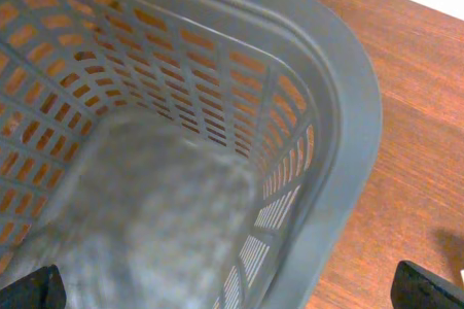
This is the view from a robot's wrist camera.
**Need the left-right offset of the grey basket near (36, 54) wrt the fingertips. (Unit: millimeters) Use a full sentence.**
Lining my fingers up with the grey basket near (36, 54) takes a sideways move of 181 millimeters to the left.

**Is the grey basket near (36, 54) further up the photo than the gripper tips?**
Yes.

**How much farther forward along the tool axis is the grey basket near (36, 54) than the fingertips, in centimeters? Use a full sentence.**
Looking down the gripper's axis, the fingertips are behind the grey basket near (36, 54) by 25.0 centimeters.

